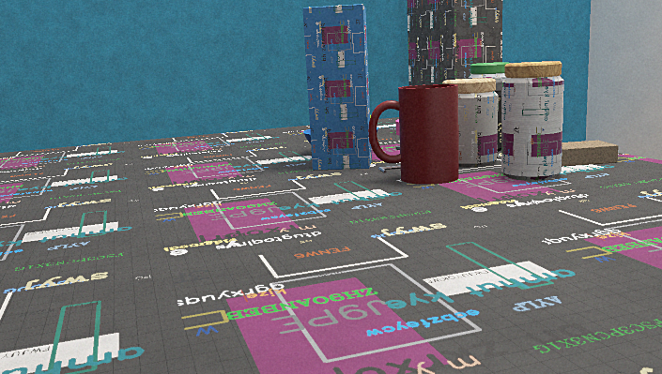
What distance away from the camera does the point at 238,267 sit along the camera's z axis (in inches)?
18.76

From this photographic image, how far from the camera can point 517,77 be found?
700mm

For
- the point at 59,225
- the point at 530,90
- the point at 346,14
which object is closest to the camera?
the point at 59,225

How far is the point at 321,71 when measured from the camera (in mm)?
823

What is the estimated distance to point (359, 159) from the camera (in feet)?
2.76

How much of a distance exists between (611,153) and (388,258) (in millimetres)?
444

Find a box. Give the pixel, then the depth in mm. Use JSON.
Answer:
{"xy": [338, 86], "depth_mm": 825}

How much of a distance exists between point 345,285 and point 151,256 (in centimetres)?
17.8

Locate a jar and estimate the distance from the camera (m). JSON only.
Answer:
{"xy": [532, 120], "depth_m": 0.697}

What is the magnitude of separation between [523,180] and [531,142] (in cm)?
4.5

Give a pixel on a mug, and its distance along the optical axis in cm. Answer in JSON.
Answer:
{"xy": [423, 133], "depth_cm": 71.6}

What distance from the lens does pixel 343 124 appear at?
83.5cm

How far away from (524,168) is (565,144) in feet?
0.44

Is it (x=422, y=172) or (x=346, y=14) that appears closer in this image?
(x=422, y=172)

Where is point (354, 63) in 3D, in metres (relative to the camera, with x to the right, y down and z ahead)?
(0.030, -0.158, 0.817)

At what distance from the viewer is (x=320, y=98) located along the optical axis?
831mm

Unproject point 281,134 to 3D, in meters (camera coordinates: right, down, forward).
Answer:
(-0.097, -0.103, 1.252)

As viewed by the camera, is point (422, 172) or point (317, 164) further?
point (317, 164)

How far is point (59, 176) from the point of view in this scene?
2.992 ft

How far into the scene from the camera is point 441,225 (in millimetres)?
558
